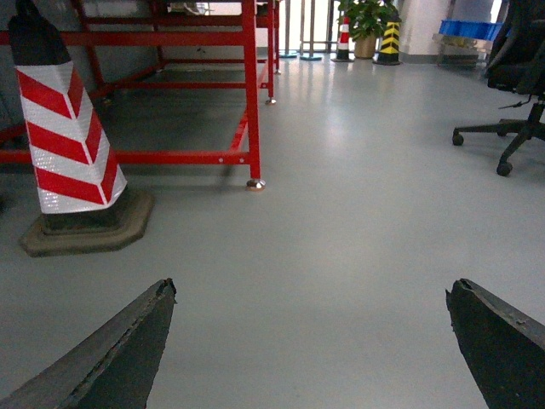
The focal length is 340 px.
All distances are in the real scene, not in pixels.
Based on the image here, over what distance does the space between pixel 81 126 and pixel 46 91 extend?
4.54 inches

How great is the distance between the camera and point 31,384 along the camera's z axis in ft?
0.214

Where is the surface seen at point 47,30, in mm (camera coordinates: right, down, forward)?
(-591, -466, 869)

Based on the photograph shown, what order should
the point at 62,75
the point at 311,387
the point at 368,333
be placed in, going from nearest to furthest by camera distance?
the point at 311,387 < the point at 368,333 < the point at 62,75

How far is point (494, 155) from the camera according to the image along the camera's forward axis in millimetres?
1728

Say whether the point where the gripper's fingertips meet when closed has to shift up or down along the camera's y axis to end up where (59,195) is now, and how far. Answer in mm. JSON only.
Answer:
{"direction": "up", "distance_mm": 72}

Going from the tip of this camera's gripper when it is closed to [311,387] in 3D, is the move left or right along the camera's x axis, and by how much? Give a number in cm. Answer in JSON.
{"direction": "right", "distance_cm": 5.8}

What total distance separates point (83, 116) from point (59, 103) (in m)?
0.073

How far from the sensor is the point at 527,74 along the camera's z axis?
138.5cm

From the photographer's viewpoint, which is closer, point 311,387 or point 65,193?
point 311,387

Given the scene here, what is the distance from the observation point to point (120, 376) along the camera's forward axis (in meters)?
0.076

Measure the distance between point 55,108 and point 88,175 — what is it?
0.647ft

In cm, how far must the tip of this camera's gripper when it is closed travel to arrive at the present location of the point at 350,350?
72.8

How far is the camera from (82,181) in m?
1.011

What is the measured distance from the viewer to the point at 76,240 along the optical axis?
1.038 m

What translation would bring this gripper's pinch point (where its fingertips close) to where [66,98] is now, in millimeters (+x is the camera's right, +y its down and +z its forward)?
(-582, -332, 819)

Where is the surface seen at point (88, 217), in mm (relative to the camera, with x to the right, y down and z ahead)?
(-592, 18, 1060)

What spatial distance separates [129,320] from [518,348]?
0.288ft

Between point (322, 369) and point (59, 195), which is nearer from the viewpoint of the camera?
point (322, 369)

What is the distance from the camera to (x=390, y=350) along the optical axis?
0.754 meters

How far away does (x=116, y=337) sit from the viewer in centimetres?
7.6

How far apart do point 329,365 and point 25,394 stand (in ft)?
2.429

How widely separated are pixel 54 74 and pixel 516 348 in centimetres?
111.1

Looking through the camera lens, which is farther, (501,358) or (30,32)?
(30,32)

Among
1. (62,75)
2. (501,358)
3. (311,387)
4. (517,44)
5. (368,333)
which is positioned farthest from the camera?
(517,44)

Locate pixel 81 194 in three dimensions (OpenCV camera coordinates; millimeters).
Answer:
(-594, -52, 1025)

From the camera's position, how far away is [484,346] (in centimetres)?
8.3
